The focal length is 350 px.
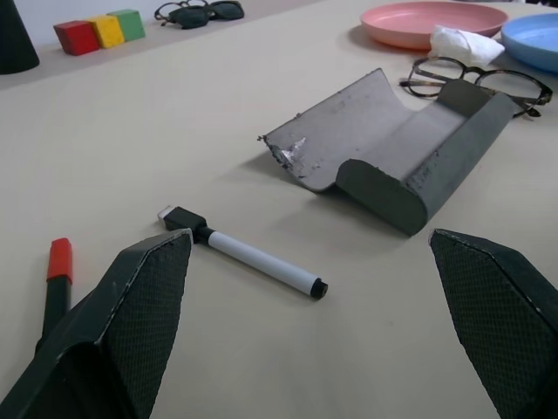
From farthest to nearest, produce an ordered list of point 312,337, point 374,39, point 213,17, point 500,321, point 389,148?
point 213,17
point 374,39
point 389,148
point 312,337
point 500,321

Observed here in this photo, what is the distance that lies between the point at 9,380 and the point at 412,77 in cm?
40.5

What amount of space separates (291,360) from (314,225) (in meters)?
0.083

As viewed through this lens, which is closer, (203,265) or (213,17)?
(203,265)

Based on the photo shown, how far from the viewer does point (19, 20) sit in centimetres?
48.0

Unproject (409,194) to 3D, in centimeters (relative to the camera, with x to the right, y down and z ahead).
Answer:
(6.8, -0.9, 17.8)

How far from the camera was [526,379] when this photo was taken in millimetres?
63

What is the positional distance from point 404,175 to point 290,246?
0.279ft

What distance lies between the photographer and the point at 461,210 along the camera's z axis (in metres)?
0.204

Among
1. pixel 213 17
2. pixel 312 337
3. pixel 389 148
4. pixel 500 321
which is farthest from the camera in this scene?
pixel 213 17

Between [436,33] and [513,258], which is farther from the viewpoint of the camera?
[436,33]

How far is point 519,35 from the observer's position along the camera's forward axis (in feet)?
1.387

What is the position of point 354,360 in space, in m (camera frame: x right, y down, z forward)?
(0.030, 0.061, 0.138)

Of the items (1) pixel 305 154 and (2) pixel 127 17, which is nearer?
(1) pixel 305 154

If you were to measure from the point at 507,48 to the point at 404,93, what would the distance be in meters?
0.161

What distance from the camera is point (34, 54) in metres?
0.515

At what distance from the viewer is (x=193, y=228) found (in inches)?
7.73

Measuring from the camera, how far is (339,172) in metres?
0.203

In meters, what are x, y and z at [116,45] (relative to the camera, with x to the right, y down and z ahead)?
(-0.276, -0.279, 0.574)

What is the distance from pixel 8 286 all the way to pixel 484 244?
0.741 ft

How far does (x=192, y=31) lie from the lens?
61.4 centimetres

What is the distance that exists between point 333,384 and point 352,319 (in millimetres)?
32

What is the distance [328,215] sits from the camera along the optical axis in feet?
0.687
